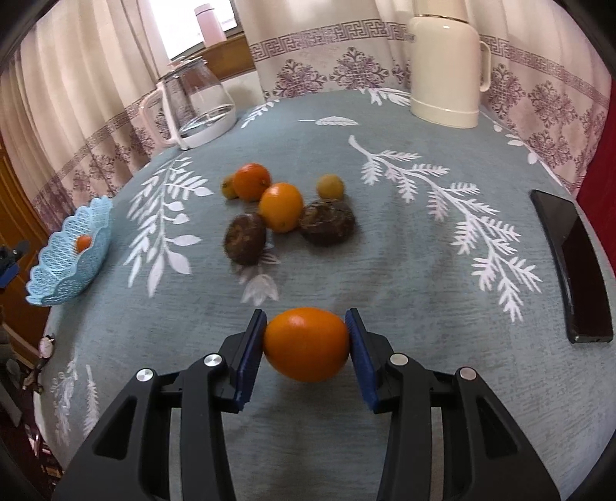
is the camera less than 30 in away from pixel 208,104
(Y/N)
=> Y
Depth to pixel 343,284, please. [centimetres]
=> Relative to the camera, pixel 343,284 sits at a depth of 16 cm.
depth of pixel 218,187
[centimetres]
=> Pixel 218,187 has a depth from the camera of 28 cm.
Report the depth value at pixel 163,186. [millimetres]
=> The camera sees pixel 163,186 at a depth of 330 mm.
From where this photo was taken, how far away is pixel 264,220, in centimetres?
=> The camera is separated from pixel 264,220 by 18 cm.
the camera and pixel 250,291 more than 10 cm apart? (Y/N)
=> Y
